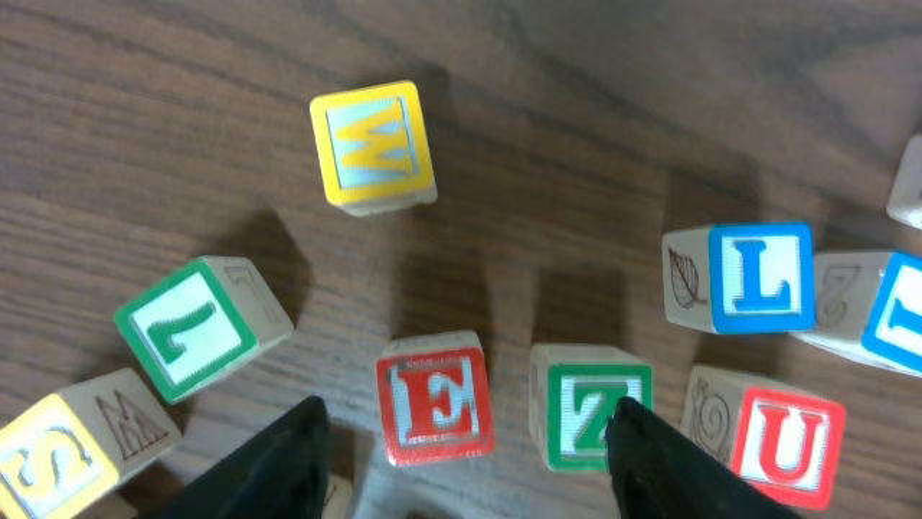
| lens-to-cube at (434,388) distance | 0.127 m |
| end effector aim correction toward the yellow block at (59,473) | left by 0.108 m, down by 0.034 m |
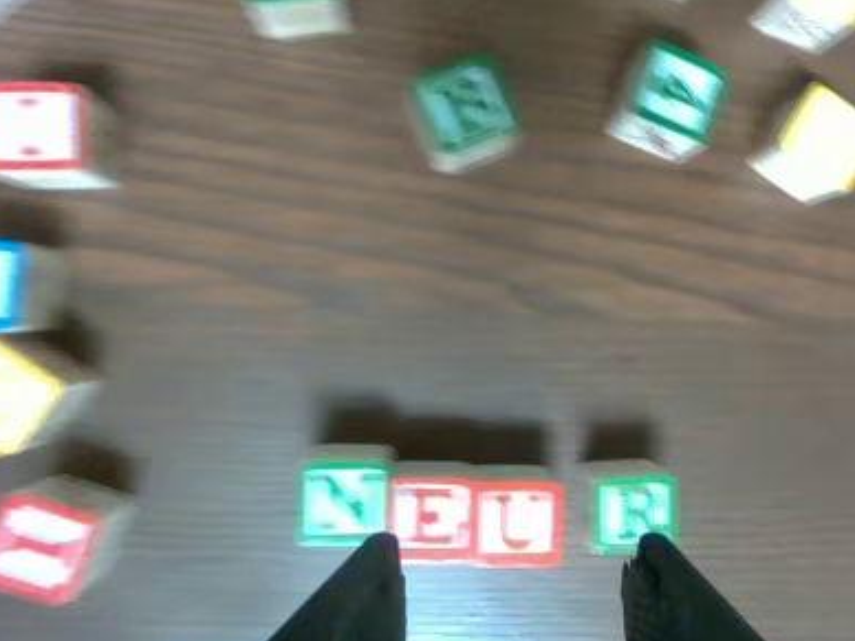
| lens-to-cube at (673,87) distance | 0.263 m |
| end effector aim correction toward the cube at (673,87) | right by 0.060 m, up by 0.034 m |
